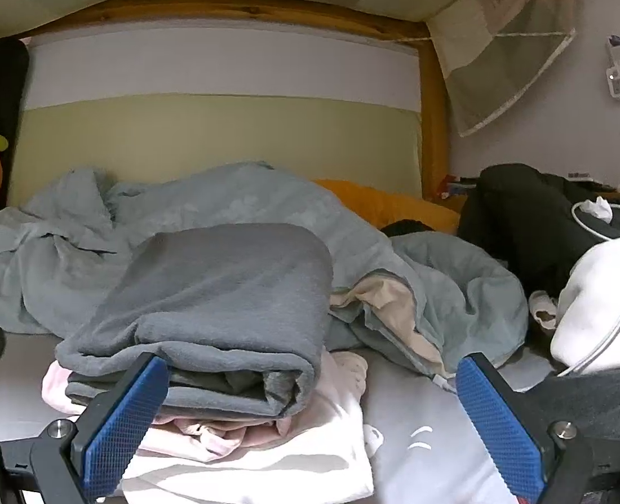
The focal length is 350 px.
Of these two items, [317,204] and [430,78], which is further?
[430,78]

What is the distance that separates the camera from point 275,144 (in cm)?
104.3

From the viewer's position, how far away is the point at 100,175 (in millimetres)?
835

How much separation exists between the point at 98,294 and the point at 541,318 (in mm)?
592

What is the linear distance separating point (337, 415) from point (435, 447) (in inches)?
4.43

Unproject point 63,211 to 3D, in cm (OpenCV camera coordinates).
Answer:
(-64.1, -10.8, 73.5)

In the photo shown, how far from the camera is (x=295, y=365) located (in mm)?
138

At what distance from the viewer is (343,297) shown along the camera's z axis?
1.443ft

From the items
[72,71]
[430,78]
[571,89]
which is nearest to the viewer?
[571,89]

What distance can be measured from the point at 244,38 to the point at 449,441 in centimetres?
118.7

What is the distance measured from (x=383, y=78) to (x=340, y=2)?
0.319 metres

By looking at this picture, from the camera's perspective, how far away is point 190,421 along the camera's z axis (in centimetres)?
15.5

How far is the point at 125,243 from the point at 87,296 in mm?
240

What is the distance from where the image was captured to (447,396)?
29.9cm

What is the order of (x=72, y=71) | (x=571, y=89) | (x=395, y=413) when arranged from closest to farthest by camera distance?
(x=395, y=413), (x=571, y=89), (x=72, y=71)

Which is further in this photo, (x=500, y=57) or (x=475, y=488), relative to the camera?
(x=500, y=57)

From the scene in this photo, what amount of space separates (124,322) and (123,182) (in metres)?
0.900

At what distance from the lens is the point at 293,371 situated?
13.9cm

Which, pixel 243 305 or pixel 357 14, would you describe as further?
pixel 357 14

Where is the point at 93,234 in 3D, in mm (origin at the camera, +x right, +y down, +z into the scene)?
(-433, -36, 598)

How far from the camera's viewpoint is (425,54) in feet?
3.567

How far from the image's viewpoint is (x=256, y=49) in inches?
39.17

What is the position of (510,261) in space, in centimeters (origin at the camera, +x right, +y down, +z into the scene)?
(30.5, 1.5, 46.7)
